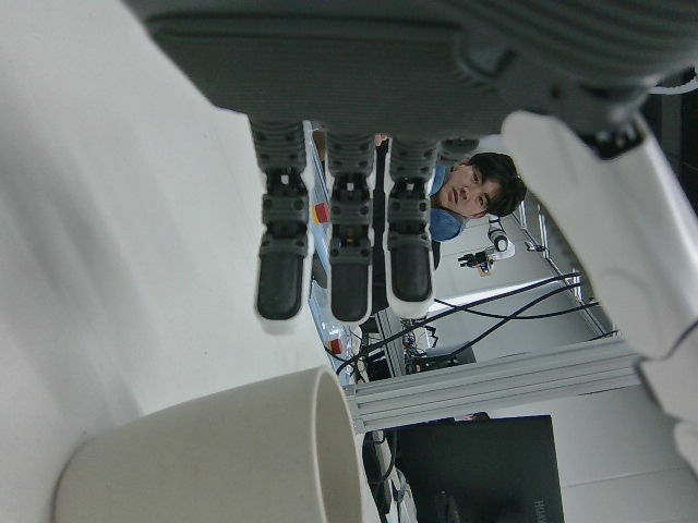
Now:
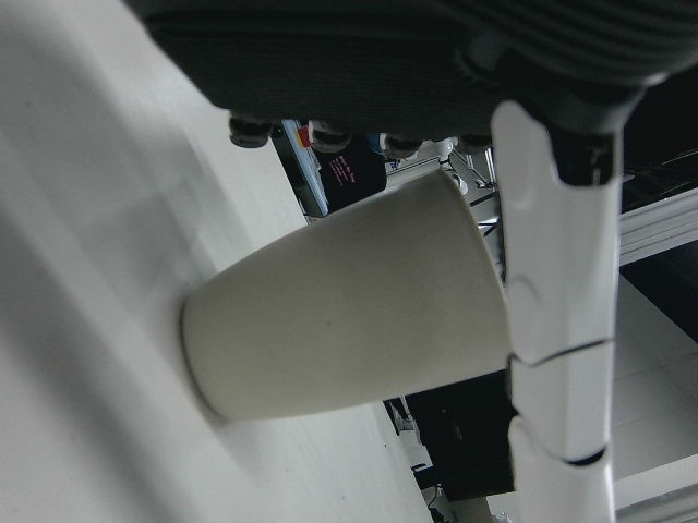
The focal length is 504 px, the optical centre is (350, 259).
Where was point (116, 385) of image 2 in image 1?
out of view
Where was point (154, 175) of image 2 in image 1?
[78, 323]
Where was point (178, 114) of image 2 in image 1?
[139, 242]
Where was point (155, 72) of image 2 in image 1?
[120, 205]
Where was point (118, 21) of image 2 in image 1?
[84, 168]
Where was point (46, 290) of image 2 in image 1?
out of view
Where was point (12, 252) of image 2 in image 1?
out of view
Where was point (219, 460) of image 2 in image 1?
out of view
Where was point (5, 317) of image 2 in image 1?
out of view
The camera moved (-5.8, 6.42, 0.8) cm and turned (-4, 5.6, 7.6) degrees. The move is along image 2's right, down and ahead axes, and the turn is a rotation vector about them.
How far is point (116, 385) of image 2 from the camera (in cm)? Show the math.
In image 1: out of view, so can't triangulate
Depth by eye ≈ 13.0 cm
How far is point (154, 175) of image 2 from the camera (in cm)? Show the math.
In image 1: (78, 323)
Lens distortion: small
Without the rotation = (78, 323) rotated by (4, -5.6, -7.6) degrees = (23, 331)
Disparity in y = 331 - 175 = 156 px
Pixels from centre = 331 - 259 = 72 px
Depth = (focal length · move down - pixels from centre · move ahead) / disparity = (504 · 6.42 - 72 · 0.8) / 156 = (3235.68 - 57.6) / 156 = 3178.08 / 156 = 20.4 cm
